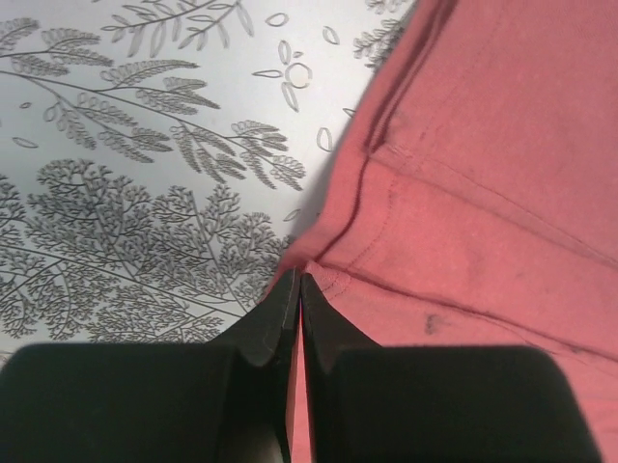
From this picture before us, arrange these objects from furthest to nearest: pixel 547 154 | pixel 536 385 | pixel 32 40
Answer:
pixel 547 154 > pixel 32 40 > pixel 536 385

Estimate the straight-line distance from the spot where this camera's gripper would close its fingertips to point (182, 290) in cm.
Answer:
4.8

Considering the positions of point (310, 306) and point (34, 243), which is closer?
point (310, 306)

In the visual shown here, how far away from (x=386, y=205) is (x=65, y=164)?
116mm

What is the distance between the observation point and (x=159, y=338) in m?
0.16

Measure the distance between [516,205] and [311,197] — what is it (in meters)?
0.09

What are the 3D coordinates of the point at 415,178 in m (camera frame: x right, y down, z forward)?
(0.045, -0.022, 0.150)

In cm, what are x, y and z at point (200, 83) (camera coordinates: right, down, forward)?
(-3.3, -4.9, 12.1)

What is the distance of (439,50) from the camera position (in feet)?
0.42

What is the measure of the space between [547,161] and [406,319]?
3.64 inches

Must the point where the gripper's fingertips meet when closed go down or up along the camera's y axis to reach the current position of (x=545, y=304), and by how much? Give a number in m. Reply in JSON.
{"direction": "down", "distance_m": 0.019}

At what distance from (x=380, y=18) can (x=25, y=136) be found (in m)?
0.12

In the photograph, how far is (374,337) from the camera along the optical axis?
0.08m

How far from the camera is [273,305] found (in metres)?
0.11

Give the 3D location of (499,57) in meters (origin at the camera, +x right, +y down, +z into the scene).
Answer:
(0.071, -0.064, 0.134)

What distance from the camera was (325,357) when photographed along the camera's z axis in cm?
6.7

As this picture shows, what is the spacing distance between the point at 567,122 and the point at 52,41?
0.19m

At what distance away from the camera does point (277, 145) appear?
0.444 feet

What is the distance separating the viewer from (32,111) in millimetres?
116

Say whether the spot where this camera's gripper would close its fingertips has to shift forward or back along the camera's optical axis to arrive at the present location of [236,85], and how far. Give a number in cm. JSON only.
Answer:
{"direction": "back", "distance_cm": 2.6}

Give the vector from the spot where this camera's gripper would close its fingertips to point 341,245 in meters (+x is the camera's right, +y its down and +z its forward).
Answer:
(0.017, -0.014, 0.002)

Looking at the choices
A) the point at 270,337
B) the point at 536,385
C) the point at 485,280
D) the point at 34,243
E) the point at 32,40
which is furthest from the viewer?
the point at 485,280

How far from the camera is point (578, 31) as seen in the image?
0.14 metres

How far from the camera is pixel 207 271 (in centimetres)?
15.3

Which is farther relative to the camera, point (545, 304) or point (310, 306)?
point (545, 304)

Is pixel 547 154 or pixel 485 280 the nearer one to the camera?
pixel 547 154

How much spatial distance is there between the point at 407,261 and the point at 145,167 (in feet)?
0.37
